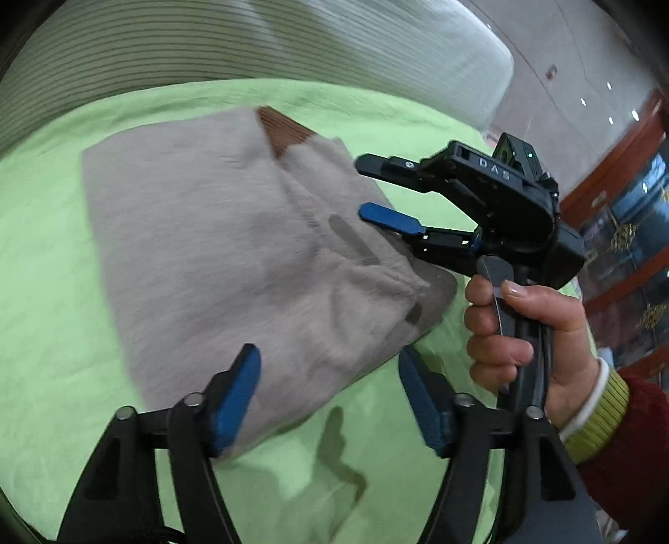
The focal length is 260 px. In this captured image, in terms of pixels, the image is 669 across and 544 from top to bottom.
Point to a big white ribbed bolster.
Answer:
[293,42]

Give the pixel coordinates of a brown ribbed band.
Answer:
(284, 134)

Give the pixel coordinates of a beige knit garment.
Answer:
(218, 251)

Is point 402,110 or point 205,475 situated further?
point 402,110

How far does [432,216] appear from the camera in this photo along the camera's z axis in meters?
0.315

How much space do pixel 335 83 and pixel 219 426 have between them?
412mm

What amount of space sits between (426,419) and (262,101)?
366 millimetres

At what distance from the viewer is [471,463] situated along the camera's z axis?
44 mm

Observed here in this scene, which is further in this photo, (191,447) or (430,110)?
(430,110)

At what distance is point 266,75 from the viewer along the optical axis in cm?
25.1

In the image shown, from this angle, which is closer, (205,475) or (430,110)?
(205,475)

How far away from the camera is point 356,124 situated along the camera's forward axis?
0.324 metres

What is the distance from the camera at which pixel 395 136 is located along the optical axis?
34.4 centimetres

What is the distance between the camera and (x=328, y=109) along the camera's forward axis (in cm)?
31.0

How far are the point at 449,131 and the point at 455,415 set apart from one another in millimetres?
508

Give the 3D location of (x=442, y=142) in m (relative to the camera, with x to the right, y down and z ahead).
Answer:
(0.194, -0.241, 0.379)

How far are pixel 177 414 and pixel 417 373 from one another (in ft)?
0.279

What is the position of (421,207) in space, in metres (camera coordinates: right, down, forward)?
(0.117, -0.094, 0.315)

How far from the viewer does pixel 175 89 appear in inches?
8.33

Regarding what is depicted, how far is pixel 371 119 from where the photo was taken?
33.4 cm

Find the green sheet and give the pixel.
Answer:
(42, 260)
